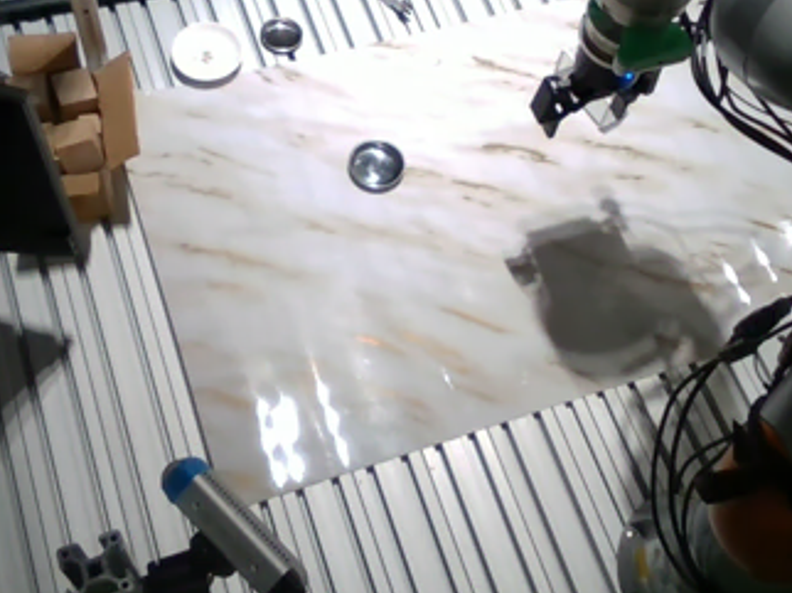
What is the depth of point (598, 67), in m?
1.193
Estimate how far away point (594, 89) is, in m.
1.246
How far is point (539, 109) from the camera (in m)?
1.271
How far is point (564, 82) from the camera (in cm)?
123.4
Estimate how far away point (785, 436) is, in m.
0.919
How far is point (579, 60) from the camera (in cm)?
121.9
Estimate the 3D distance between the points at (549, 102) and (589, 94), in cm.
4.7
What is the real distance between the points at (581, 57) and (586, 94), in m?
0.054
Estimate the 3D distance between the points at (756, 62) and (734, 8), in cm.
4.9
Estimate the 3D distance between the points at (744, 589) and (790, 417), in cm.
18.0
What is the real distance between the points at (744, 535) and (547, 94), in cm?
52.9
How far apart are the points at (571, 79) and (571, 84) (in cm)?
0.5
